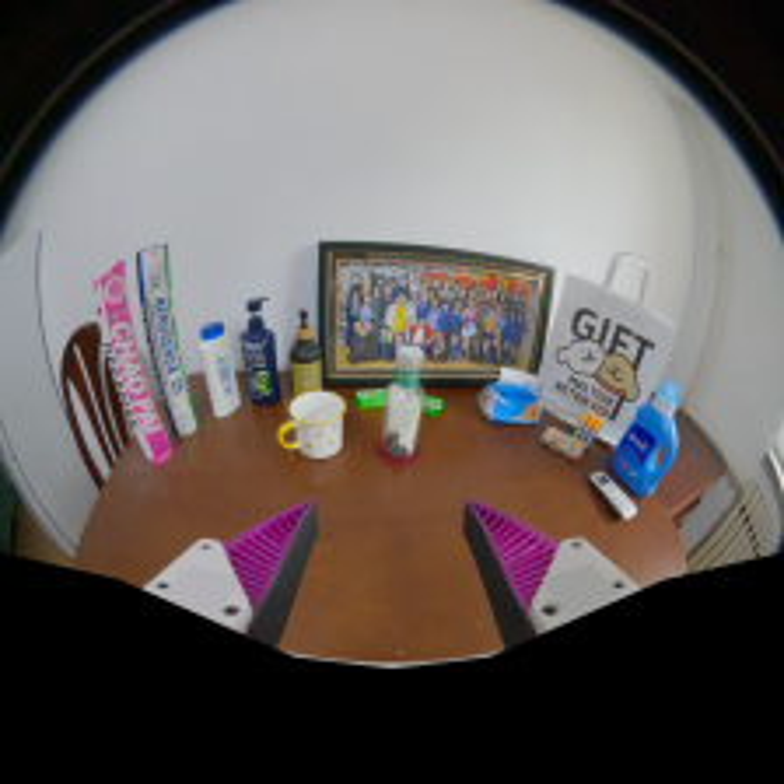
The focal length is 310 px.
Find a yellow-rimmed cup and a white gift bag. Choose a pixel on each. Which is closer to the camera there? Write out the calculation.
Yellow-rimmed cup: pixel (323, 432), depth ≈ 49.5 cm
White gift bag: pixel (607, 351), depth ≈ 56.3 cm
Compare the depths: 49.5 < 56.3
Answer: yellow-rimmed cup
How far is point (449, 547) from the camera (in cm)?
39.6
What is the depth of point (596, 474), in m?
0.510
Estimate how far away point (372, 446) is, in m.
0.573
